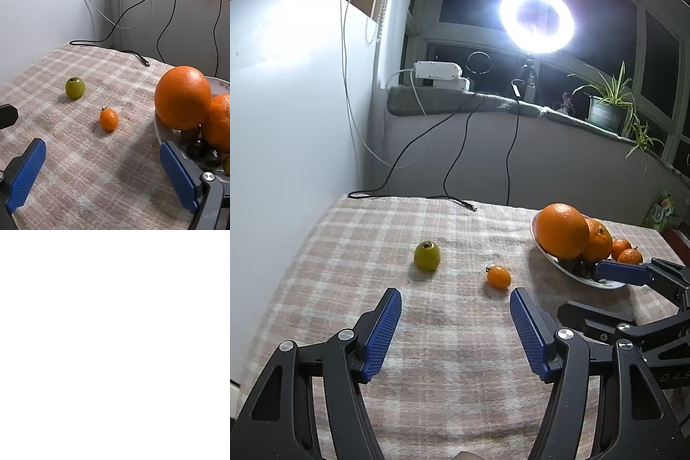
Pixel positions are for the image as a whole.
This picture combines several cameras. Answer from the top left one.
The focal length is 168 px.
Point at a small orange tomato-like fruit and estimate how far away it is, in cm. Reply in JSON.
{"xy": [109, 119], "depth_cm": 21.4}
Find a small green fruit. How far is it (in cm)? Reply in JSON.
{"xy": [75, 87], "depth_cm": 26.4}
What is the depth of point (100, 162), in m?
0.186
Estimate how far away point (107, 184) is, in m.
0.164
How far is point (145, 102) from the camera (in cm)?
25.1
